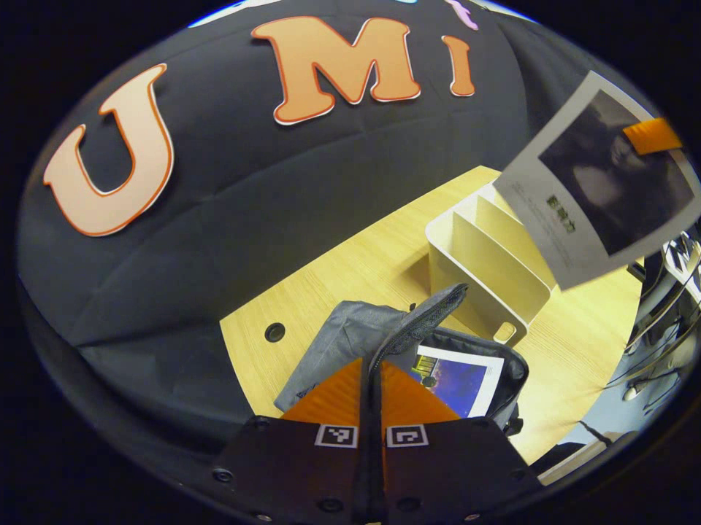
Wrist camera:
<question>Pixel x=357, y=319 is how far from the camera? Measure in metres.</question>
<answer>0.459 metres</answer>
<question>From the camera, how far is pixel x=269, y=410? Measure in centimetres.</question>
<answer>38.8 centimetres</answer>
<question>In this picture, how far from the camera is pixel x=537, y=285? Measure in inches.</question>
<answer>11.5 inches</answer>
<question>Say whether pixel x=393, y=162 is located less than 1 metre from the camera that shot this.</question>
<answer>Yes</answer>
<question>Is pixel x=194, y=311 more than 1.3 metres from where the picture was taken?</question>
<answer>No</answer>
